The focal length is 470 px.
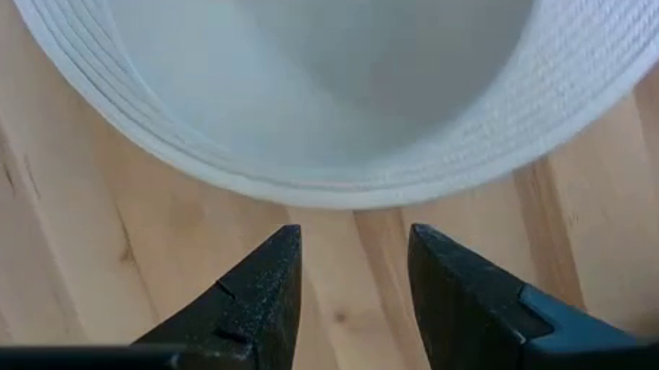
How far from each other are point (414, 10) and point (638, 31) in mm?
101

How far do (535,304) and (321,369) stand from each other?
20.8 cm

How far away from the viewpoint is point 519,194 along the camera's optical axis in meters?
0.23

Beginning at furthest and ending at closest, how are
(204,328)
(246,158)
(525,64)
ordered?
(525,64), (246,158), (204,328)

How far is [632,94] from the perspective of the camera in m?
0.22

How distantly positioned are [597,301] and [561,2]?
14.7cm

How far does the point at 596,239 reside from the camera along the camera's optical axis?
0.23 m

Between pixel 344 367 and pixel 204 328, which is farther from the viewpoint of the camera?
pixel 344 367

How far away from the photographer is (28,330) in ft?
0.88

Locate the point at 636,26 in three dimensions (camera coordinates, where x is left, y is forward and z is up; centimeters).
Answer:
(-13.9, 21.2, 7.2)

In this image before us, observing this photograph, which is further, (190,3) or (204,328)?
(190,3)

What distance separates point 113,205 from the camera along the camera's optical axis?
250 millimetres

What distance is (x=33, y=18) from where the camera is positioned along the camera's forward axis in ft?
0.76

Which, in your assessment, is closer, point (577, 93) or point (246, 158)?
point (246, 158)

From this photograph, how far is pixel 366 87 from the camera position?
0.23 meters

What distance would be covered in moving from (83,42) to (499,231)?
229 millimetres

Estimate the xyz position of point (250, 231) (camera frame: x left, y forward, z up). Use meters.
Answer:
(0.041, 0.247, -0.024)

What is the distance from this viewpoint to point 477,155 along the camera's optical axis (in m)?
0.23

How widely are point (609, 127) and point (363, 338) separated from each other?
0.16m

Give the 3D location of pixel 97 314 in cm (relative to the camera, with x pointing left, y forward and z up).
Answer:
(12.9, 26.2, -7.2)

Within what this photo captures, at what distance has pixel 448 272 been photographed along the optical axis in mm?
84

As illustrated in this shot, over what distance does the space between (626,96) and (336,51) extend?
0.14 meters

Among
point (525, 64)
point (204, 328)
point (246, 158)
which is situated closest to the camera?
point (204, 328)
